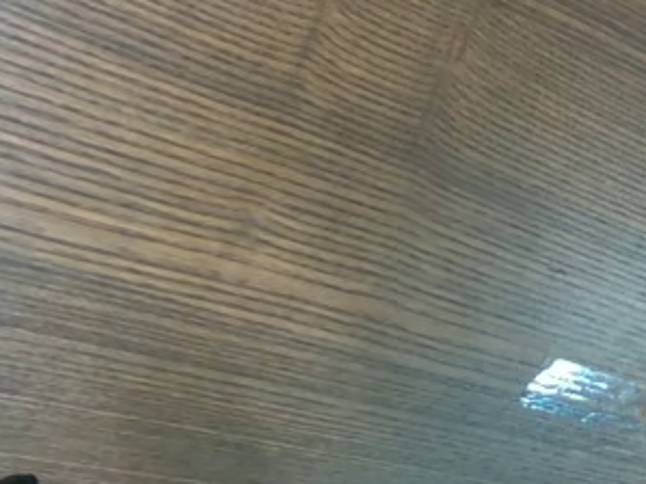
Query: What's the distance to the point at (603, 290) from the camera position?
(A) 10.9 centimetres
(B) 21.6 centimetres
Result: B
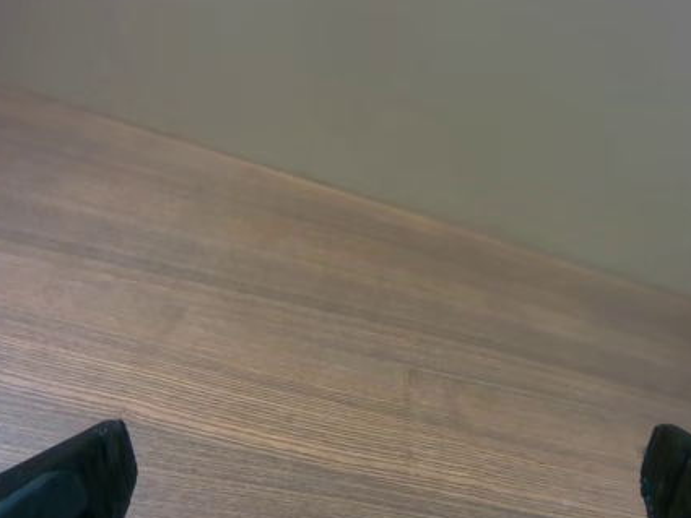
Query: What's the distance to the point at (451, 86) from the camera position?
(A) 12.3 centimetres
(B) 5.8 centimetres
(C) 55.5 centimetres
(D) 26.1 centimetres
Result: C
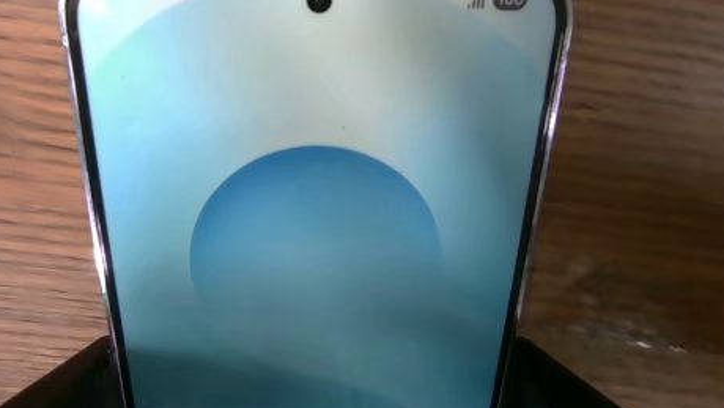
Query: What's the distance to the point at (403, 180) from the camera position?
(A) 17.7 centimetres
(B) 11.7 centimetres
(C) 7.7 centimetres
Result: C
